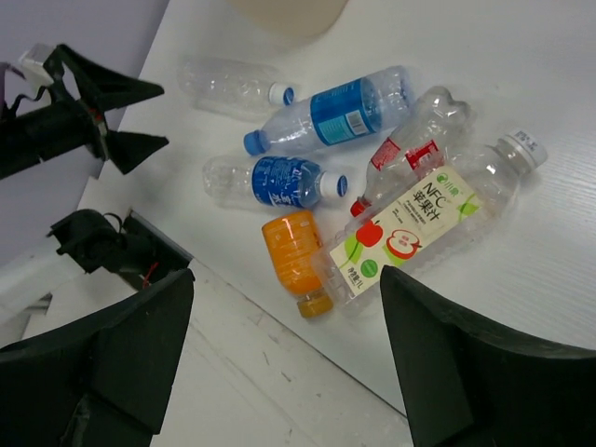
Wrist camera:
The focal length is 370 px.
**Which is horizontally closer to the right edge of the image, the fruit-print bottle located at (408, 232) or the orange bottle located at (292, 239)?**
the fruit-print bottle

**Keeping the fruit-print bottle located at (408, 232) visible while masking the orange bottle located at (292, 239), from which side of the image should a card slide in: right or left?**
left

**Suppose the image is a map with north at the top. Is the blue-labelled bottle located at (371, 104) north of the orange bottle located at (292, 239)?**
yes

